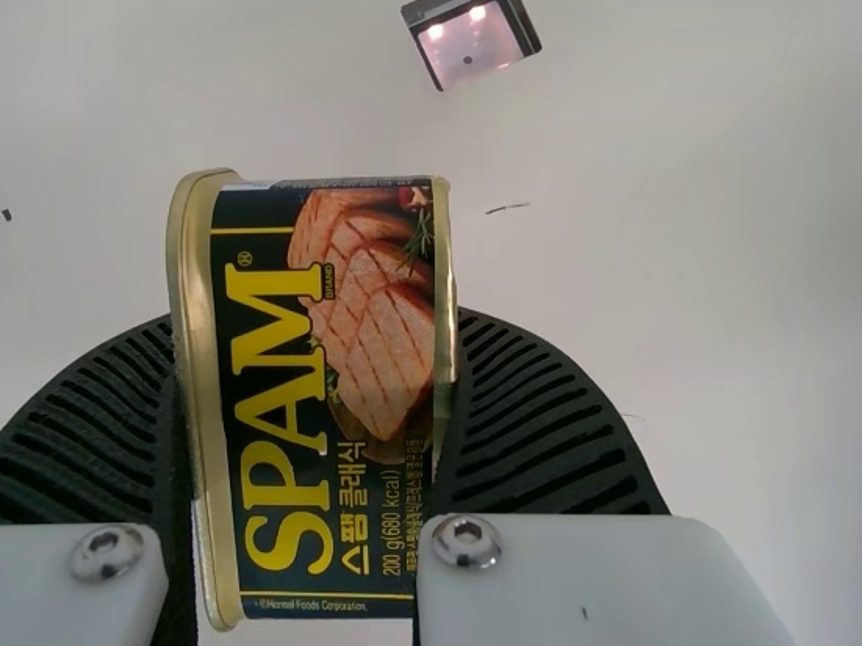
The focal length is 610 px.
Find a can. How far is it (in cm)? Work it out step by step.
Position in the image: (312, 287)
Edge pixels: (305, 179), (332, 617)
Size in pixels = sqrt((332 - 305)^2 + (617 - 179)^2) = 439 px
Real size ≈ 8.1 cm
Distance from the camera = focal length * real size / size in pixels = 610 * 8.1 / 439 = 11.3 cm
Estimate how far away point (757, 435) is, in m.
0.311
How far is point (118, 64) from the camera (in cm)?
32.5
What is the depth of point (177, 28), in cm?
32.6
